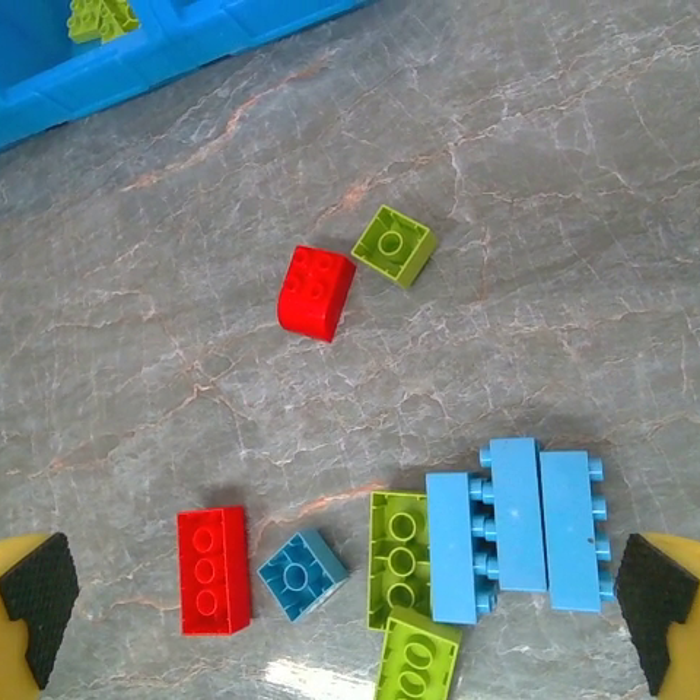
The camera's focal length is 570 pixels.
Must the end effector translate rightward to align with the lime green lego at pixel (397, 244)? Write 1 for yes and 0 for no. 1
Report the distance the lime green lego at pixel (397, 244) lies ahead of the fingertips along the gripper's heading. About 23.5 cm.
